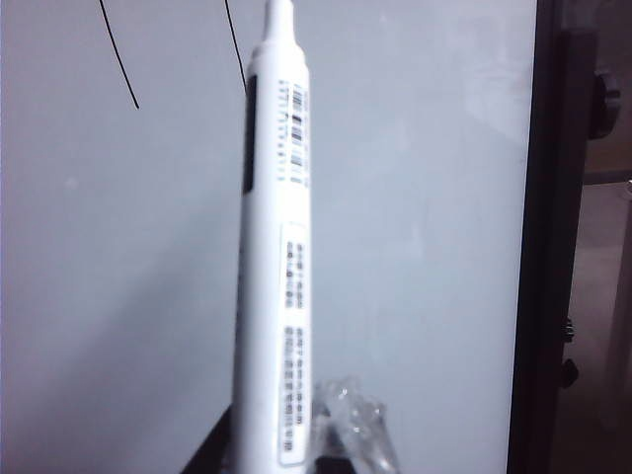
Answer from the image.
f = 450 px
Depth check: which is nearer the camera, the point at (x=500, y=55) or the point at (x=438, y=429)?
the point at (x=500, y=55)
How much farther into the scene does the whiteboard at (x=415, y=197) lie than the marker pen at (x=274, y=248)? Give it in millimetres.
~290 millimetres
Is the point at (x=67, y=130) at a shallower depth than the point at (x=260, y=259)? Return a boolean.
false
